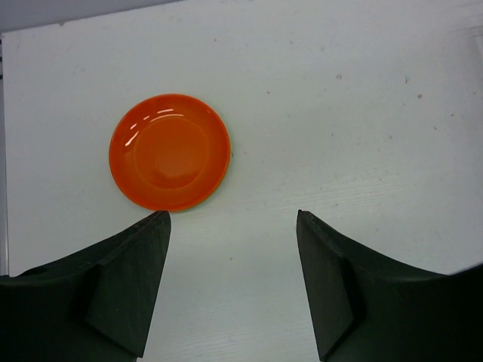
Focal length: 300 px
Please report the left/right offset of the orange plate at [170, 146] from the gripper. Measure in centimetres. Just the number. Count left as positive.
8.8

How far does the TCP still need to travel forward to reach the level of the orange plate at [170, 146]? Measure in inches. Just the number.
7.7

